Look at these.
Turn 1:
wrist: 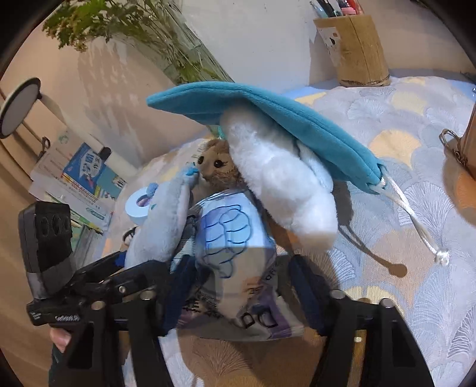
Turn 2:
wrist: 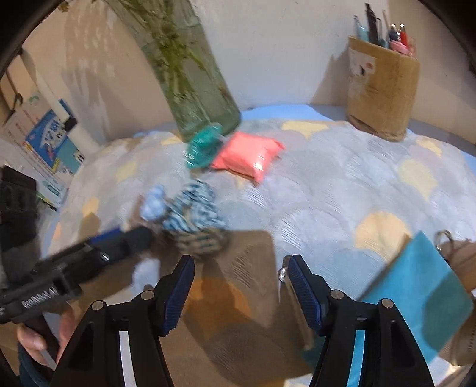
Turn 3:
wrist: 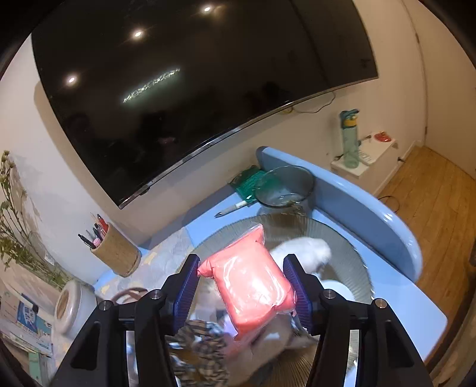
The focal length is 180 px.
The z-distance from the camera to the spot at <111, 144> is 10 inches.
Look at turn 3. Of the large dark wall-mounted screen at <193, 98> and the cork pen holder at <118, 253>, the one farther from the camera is the cork pen holder.
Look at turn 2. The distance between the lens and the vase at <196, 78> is 7 inches.
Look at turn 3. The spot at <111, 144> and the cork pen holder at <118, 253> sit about 10 inches from each other.
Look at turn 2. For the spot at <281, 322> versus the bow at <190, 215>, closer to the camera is the spot at <281, 322>.
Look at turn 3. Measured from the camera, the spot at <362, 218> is 9 inches away.
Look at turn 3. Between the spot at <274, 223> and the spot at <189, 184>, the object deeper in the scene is the spot at <189, 184>.
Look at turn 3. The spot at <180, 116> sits 11 inches from the camera.
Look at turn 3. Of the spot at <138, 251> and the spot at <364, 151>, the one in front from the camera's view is the spot at <138, 251>.
